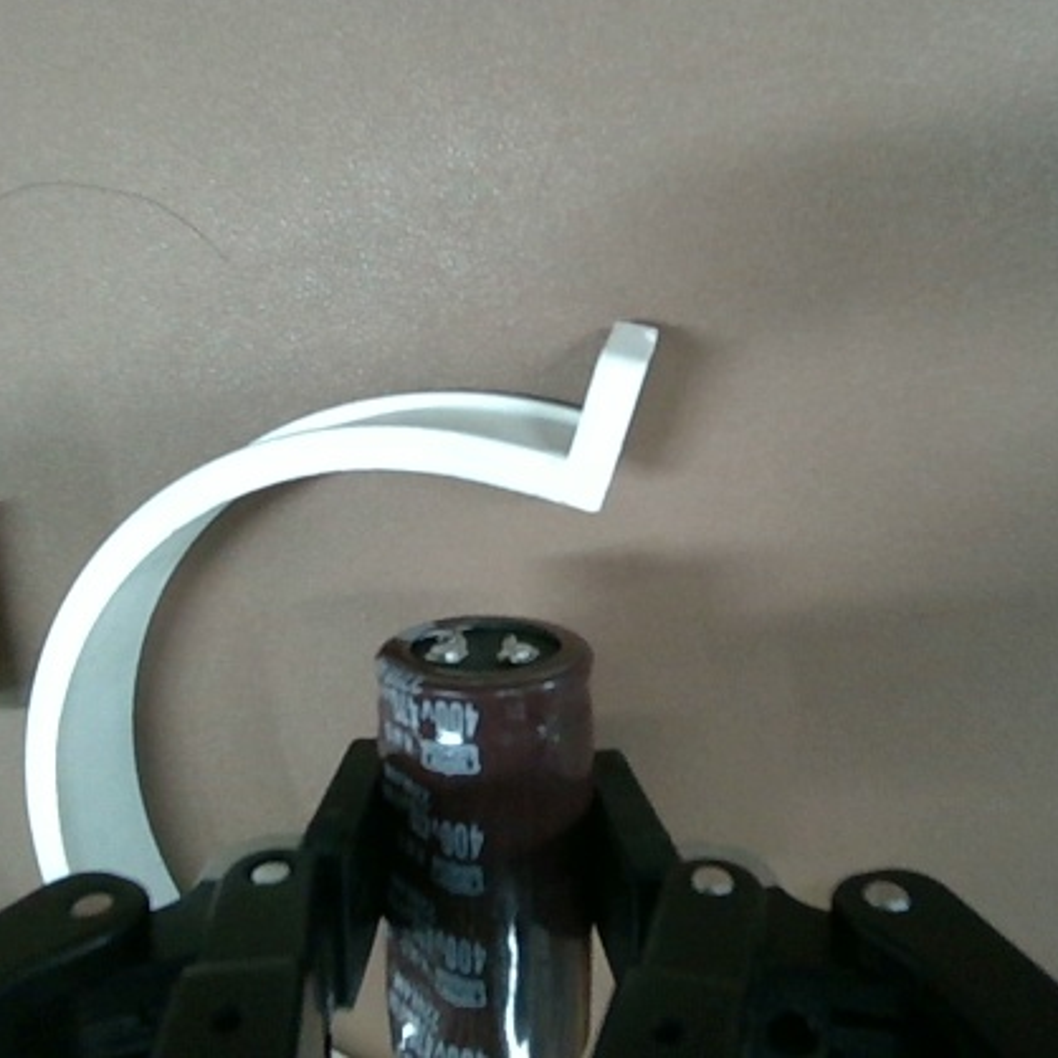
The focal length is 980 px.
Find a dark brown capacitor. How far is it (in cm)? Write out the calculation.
Pixel: (482, 704)
Edge pixels: (393, 836), (578, 836)
Span in the image = 578 - 393 = 185 px
True span: about 2.5 cm
Depth = focal length * true span / span in the image = 980 * 2.5 / 185 = 13.2 cm
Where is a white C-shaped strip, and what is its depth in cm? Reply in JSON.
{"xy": [170, 527], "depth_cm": 16.6}
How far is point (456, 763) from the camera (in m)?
0.127
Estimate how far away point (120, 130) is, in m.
0.178
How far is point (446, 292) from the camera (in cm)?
17.4
